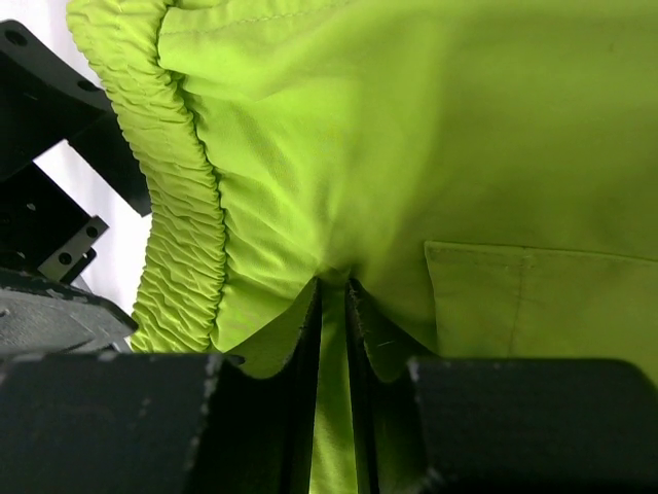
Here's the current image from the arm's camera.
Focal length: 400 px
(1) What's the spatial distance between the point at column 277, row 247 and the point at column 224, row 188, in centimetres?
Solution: 2.9
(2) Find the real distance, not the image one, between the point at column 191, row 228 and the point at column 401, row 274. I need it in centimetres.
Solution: 8.5
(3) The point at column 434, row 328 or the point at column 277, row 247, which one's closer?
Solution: point at column 434, row 328
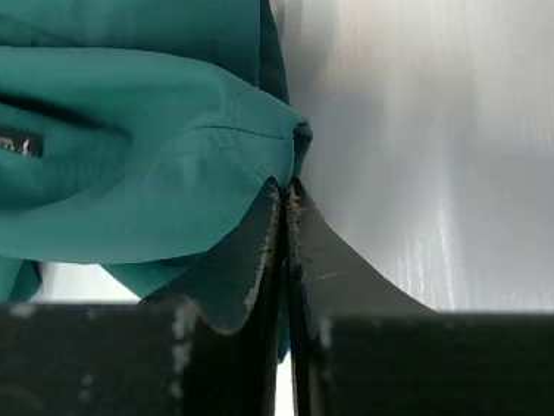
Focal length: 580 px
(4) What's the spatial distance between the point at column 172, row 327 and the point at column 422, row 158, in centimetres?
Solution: 17.6
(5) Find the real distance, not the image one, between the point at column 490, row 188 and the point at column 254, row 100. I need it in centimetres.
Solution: 8.8
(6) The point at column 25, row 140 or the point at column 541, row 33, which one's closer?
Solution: point at column 541, row 33
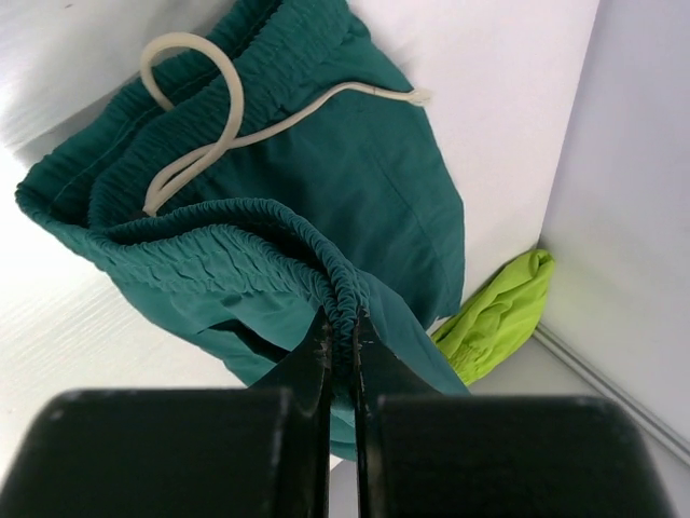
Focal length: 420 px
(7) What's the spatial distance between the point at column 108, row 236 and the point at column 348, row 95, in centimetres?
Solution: 17.5
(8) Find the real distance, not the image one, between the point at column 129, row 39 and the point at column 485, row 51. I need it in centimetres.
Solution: 27.6
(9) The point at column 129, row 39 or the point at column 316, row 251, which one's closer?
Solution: point at column 316, row 251
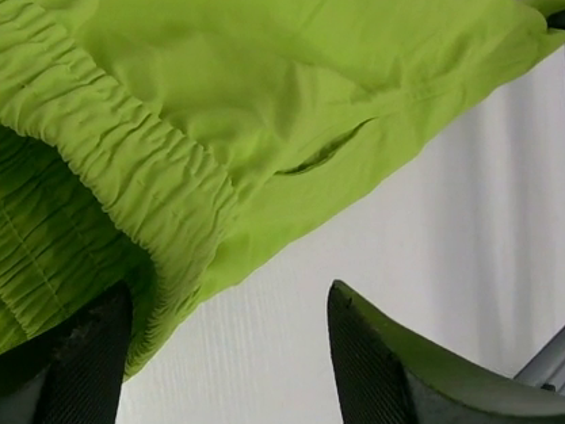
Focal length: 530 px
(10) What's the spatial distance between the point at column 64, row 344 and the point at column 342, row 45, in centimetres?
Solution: 24.4
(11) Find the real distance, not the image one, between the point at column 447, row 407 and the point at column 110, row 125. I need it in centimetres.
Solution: 10.4
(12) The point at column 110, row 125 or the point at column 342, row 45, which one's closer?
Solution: point at column 110, row 125
